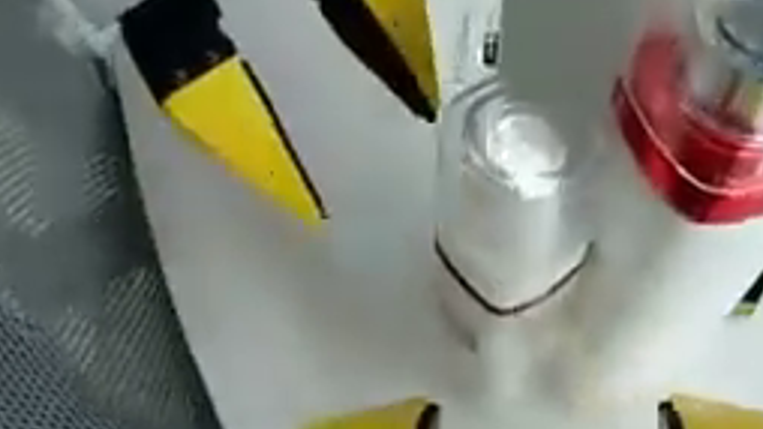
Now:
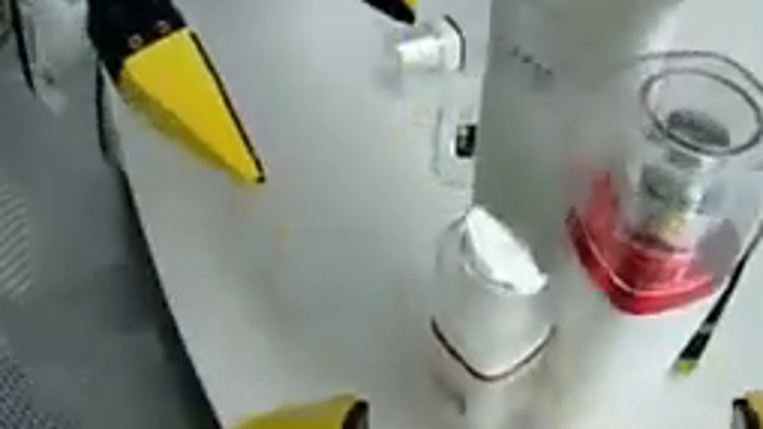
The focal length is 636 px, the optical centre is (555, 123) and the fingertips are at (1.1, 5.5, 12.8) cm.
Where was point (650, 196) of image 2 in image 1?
[729, 47]
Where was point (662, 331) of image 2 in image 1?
[731, 254]
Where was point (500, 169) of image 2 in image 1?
[526, 41]
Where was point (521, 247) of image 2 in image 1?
[551, 133]
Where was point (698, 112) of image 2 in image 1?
out of view
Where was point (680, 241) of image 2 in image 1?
out of view
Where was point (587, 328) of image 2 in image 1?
[635, 246]
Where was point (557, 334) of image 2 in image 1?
[595, 255]
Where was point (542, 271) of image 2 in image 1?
[578, 165]
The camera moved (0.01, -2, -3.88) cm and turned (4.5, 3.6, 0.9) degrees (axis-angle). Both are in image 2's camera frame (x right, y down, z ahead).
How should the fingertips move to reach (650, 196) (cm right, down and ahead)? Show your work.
Same point in image 1: (729, 47)
Lens distortion: small
Corrected for the turn = (729, 47) rotated by (-4.5, -3.6, -0.9) degrees = (685, 96)
Disparity in y = 96 - 196 = -100 px
Pixels from centre = 96 - 123 = -27 px
Depth = (focal length * move down - pixels from centre * move ahead) / disparity = (636 * (-2) - (-27) * (-3.88)) / (-100) = (-1272 - 104.76) / (-100) = -1376.76 / (-100) = 13.8 cm
Right of the camera = (x - centre x) * depth / focal length = (650 - 555) * 13.8 / 636 = 2.1 cm
Down from the camera = (y - centre y) * depth / focal length = (196 - 123) * 13.8 / 636 = 1.6 cm
Offset = (right, down, depth) - fingertips = (2.1, 1.6, 13.8) - (1.1, 5.5, 12.8) = (1.0, -3.9, 1.0) cm
Would closing now pinch that exact spot? no
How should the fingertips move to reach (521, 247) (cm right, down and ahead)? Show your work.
Same point in image 1: (551, 133)
Lens distortion: small
Corrected for the turn = (551, 133) rotated by (-4.5, -3.6, -0.9) degrees = (511, 184)
Disparity in y = 184 - 247 = -63 px
Pixels from centre = 184 - 123 = 61 px
Depth = (focal length * move down - pixels from centre * move ahead) / disparity = (636 * (-2) - 61 * (-3.88)) / (-63) = (-1272 - (-236.68)) / (-63) = -1035.32 / (-63) = 16.4 cm
Right of the camera = (x - centre x) * depth / focal length = (521 - 555) * 16.4 / 636 = -0.9 cm
Down from the camera = (y - centre y) * depth / focal length = (247 - 123) * 16.4 / 636 = 3.2 cm
Offset = (right, down, depth) - fingertips = (-0.9, 3.2, 16.4) - (1.1, 5.5, 12.8) = (-2.0, -2.3, 3.6) cm
Would closing now pinch that exact spot? no
